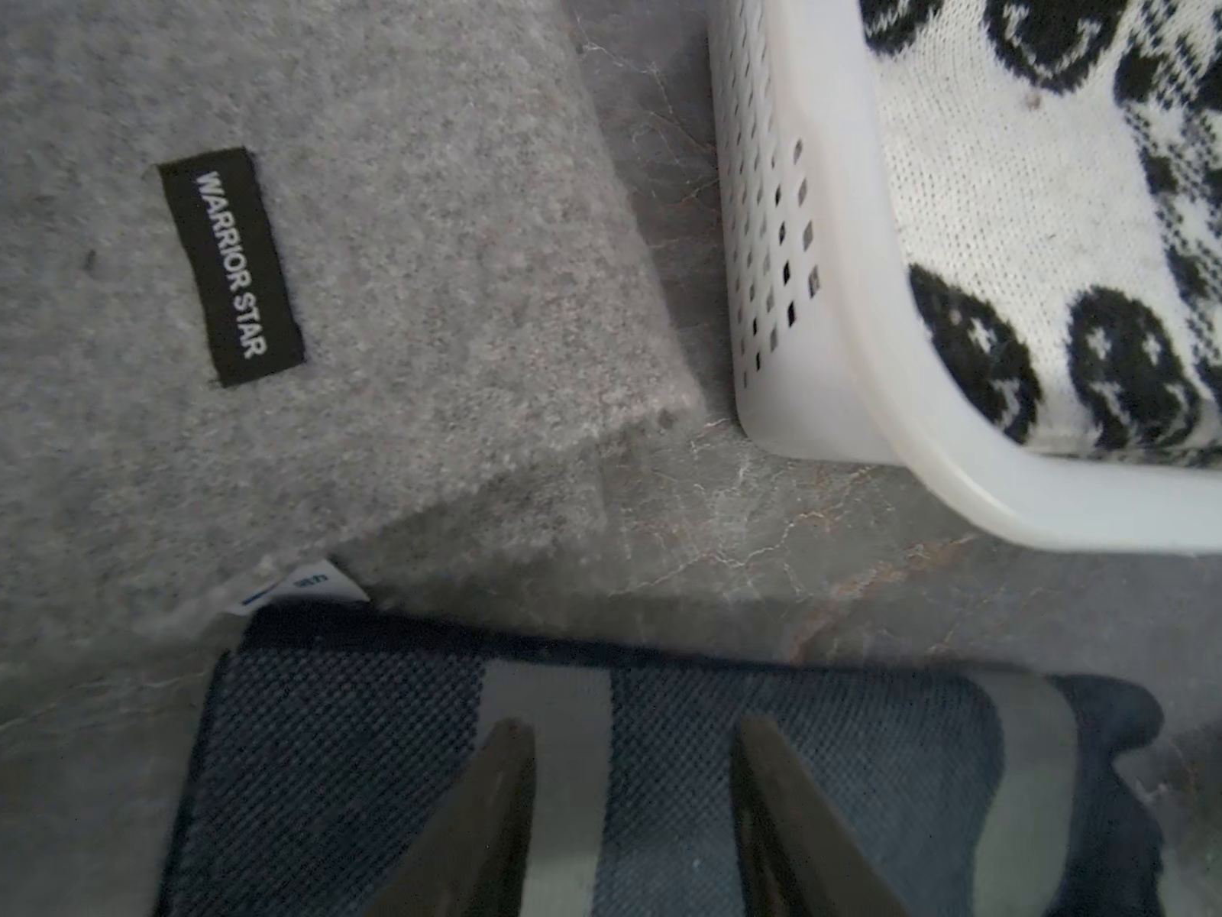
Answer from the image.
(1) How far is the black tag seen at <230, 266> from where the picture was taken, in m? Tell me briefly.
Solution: Looking through the camera, the black tag seen at <230, 266> is about 0.108 metres away.
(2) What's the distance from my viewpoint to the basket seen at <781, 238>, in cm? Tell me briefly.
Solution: The basket seen at <781, 238> sits 13.4 centimetres from the camera.
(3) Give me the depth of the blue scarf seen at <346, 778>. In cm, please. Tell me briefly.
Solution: From the lens, the blue scarf seen at <346, 778> is about 11.2 centimetres away.
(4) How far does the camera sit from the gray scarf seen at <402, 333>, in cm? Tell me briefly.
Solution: From the viewpoint of this photo, the gray scarf seen at <402, 333> is 11.2 centimetres away.
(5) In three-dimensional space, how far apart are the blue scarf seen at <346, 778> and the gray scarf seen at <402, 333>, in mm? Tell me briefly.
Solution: Straight-line distance, the blue scarf seen at <346, 778> to the gray scarf seen at <402, 333>: 92 millimetres.
